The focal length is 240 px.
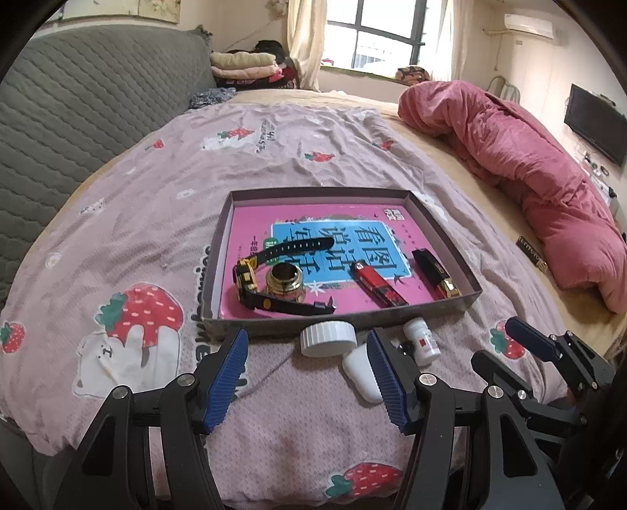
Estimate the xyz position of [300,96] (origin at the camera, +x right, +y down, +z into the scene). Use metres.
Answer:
(-0.053, -1.038, 1.191)

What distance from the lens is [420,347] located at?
0.21 m

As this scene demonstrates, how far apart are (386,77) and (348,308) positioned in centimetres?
311.3

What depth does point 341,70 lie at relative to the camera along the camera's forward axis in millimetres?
2100

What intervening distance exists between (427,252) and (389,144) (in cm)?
47.7

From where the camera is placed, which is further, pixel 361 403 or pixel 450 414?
pixel 361 403

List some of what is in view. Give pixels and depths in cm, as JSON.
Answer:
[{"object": "white round cap", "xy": [328, 338], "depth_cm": 19.3}, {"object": "black-and-gold lighter", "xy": [435, 272], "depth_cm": 26.3}, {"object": "white case", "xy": [359, 372], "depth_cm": 19.7}, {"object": "black-and-yellow watch", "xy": [250, 281], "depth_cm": 21.8}, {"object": "shallow grey box", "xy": [447, 239], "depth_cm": 30.1}, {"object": "small white pill bottle", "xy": [421, 339], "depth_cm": 21.4}]

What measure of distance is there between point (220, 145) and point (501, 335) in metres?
0.70

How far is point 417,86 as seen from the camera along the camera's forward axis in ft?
2.50

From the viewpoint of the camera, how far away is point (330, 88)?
2259 millimetres

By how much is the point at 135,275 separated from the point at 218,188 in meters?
0.22

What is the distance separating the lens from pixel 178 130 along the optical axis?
0.61 m

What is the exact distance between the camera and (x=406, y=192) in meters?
0.38

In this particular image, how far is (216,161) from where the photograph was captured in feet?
1.57

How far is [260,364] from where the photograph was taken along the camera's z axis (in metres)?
0.20

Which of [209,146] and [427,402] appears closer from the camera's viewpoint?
[427,402]

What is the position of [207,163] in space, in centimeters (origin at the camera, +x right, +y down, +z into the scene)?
(-22.5, -23.3, 46.7)

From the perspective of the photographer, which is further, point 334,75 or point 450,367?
point 334,75
